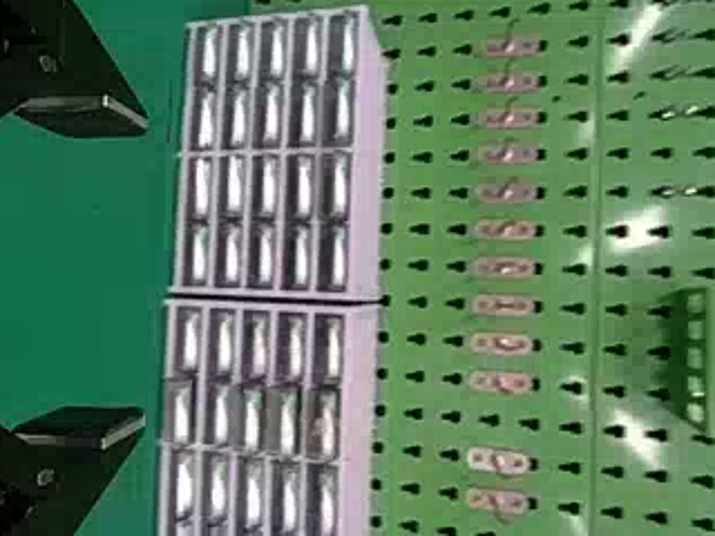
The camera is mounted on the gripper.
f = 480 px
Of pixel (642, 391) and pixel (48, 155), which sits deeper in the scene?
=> pixel (642, 391)
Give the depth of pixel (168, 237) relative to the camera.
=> approximately 53.7 cm
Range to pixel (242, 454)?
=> approximately 47.2 cm
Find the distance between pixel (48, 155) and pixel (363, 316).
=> approximately 31.5 cm
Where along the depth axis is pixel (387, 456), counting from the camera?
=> approximately 56.4 cm
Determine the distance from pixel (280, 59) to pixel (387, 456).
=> approximately 47.0 cm
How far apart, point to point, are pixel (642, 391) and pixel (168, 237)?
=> approximately 53.9 cm
